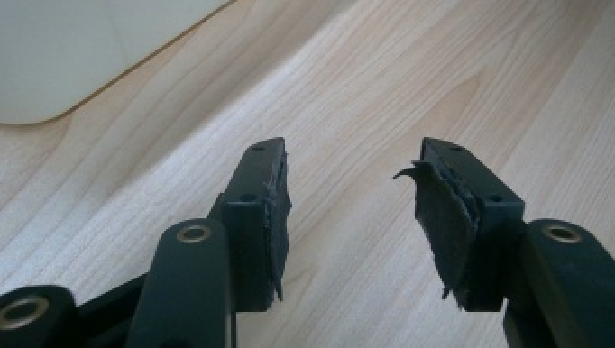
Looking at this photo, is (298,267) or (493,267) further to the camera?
(298,267)

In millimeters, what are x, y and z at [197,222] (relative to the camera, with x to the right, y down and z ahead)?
(-22, 10, 80)

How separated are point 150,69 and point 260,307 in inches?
5.51

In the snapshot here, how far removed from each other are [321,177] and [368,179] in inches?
0.86

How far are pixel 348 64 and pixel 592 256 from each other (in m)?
0.158

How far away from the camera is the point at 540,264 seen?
65 mm

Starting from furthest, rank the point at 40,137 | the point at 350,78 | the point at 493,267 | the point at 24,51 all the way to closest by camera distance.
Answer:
the point at 350,78, the point at 40,137, the point at 24,51, the point at 493,267

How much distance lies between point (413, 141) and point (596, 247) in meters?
0.128

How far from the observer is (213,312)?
58 millimetres

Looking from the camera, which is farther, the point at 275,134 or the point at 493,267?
the point at 275,134

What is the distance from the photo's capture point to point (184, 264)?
0.223 ft

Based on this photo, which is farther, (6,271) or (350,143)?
(350,143)

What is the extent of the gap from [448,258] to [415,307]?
0.261 feet

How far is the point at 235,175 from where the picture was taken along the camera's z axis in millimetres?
91

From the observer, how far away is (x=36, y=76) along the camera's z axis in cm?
14.2

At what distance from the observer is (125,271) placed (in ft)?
0.489

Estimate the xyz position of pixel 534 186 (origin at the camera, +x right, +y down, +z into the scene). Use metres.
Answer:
(0.115, 0.006, 0.192)

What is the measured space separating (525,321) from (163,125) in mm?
154

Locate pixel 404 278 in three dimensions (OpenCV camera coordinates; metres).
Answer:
(0.041, 0.044, 0.164)

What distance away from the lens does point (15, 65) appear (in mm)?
133

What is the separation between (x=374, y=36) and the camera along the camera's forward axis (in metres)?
0.214

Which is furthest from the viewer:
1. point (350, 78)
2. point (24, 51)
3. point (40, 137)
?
point (350, 78)

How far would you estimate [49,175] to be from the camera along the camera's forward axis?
0.158m
